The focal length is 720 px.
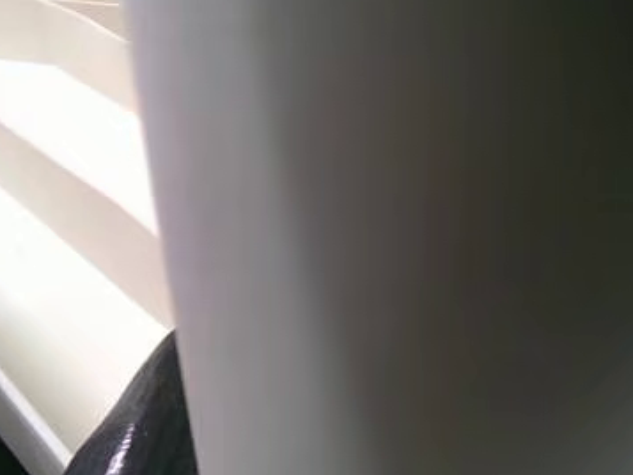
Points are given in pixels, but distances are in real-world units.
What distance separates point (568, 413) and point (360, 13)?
0.033 m

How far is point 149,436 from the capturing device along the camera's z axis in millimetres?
63

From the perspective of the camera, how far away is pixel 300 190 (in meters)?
0.051

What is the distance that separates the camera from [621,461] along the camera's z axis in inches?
2.18

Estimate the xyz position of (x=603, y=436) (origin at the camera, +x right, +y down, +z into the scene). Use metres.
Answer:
(0.022, 0.015, 0.054)

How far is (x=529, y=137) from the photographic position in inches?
1.81

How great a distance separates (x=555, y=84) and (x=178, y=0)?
0.027 meters

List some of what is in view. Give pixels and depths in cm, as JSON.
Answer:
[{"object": "leg", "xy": [490, 236], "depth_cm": 4.9}]

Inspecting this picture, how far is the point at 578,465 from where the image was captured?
0.182 ft

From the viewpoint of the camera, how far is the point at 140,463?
0.201ft

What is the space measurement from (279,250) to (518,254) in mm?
17

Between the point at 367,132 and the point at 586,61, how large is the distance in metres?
0.014

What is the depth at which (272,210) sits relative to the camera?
0.053 metres

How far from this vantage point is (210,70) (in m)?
0.052

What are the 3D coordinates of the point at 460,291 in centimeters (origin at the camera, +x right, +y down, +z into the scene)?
(1.0, 0.4, 5.1)
